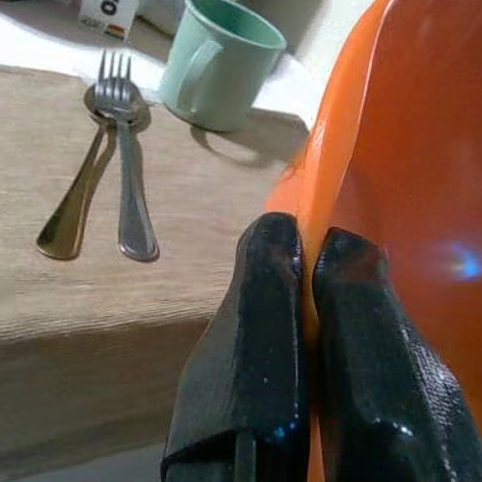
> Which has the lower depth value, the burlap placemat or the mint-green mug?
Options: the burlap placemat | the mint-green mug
the burlap placemat
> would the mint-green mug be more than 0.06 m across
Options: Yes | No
Yes
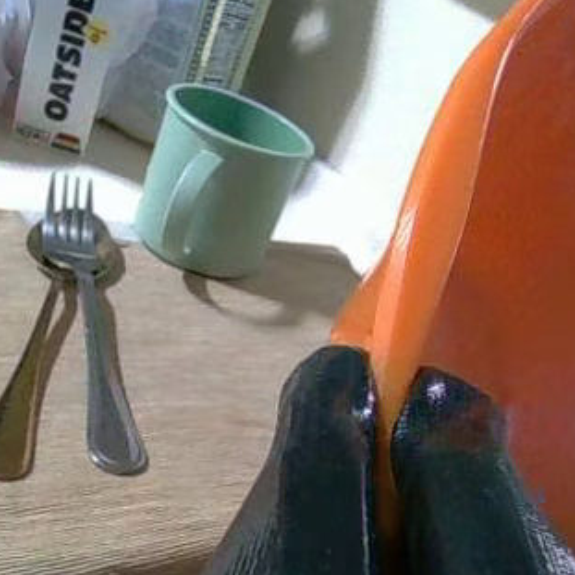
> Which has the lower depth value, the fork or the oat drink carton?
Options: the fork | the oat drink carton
the fork
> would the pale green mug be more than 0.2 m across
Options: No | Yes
No
